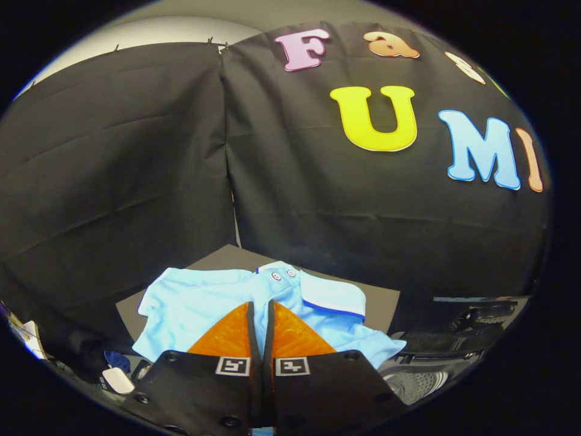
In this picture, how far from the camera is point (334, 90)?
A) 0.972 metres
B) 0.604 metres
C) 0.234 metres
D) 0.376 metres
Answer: B
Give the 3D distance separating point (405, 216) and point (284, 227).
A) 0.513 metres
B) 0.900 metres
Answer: A
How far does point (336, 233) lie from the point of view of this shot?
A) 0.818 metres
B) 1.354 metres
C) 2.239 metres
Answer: A
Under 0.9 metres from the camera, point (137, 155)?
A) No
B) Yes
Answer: B
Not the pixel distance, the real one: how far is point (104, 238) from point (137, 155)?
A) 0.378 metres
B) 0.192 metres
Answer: A
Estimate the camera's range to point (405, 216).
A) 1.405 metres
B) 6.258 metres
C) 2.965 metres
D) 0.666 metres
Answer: D
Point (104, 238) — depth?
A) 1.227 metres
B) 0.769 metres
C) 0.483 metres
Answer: C
